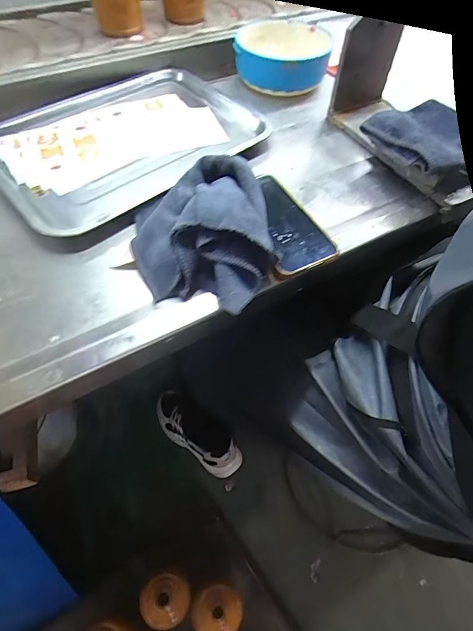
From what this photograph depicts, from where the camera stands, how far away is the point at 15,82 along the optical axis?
54.8 cm

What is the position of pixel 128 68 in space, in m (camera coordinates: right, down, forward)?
(-0.180, -0.411, 0.620)

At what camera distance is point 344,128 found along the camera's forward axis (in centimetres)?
58.3

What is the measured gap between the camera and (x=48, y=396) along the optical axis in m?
0.327

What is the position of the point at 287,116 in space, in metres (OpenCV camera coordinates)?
(0.081, -0.319, 0.596)

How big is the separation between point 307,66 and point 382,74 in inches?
4.89

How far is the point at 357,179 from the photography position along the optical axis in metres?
0.514

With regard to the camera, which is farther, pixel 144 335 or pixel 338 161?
pixel 338 161

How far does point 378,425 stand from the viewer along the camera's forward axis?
1.238ft

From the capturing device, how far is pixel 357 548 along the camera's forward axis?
869 millimetres

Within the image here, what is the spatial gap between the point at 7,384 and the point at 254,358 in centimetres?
33.0

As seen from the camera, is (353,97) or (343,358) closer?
(343,358)

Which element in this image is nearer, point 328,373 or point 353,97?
point 328,373

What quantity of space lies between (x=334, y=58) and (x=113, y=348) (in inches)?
24.05

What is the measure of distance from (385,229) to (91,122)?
0.451m

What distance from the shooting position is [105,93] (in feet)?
1.963

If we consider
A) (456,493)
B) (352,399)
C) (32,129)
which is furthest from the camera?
(32,129)

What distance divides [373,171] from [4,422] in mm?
534

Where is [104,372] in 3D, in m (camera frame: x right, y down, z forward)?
(-0.122, 0.053, 0.345)

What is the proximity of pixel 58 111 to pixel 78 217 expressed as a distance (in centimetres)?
23.3

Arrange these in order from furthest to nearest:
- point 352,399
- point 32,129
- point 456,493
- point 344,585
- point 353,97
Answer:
point 344,585 > point 353,97 > point 32,129 > point 352,399 > point 456,493

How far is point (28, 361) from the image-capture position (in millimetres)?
337

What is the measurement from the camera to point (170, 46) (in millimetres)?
638
